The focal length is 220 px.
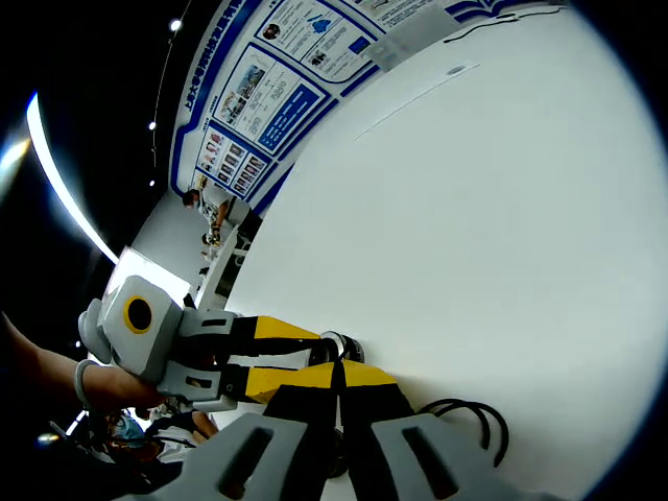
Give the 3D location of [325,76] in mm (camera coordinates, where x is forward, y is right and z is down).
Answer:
(1568, -122, -1709)

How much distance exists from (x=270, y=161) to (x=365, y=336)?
2.946 meters

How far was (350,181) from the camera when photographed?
30.9 cm

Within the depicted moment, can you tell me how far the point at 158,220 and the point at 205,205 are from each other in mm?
2407

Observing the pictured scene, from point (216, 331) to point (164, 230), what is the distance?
454.9 cm

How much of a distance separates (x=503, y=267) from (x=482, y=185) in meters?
0.067

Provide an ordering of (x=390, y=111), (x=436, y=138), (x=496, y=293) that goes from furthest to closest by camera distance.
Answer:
(x=390, y=111) > (x=436, y=138) > (x=496, y=293)

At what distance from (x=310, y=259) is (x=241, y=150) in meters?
2.936

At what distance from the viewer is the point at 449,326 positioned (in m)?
0.104

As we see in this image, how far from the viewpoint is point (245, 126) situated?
2.170 meters

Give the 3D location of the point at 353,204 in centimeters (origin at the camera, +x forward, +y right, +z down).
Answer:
(26.2, 1.8, -6.5)

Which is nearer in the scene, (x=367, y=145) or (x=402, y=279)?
(x=402, y=279)

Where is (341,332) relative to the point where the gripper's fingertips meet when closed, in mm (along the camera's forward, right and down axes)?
(40, -1, -4)

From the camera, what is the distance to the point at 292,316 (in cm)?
23.8

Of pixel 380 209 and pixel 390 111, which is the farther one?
pixel 390 111

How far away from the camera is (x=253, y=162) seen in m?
2.669

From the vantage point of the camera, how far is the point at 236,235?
6.688ft

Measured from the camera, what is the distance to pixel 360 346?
14.4 centimetres

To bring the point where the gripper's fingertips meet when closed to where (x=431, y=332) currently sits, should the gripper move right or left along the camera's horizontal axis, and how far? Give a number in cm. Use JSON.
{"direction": "right", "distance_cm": 4.8}

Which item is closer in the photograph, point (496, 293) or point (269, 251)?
point (496, 293)

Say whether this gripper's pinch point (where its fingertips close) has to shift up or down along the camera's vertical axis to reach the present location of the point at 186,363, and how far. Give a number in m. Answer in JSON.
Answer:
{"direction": "down", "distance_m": 0.023}

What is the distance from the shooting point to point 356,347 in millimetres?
139

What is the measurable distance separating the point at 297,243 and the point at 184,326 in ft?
0.716

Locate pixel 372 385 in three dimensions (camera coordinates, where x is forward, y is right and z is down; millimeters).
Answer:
(80, 14, 53)

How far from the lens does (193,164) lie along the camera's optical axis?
2.796 metres

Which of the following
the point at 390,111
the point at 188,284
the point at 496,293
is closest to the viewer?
the point at 496,293

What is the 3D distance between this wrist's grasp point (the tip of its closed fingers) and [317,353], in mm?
26
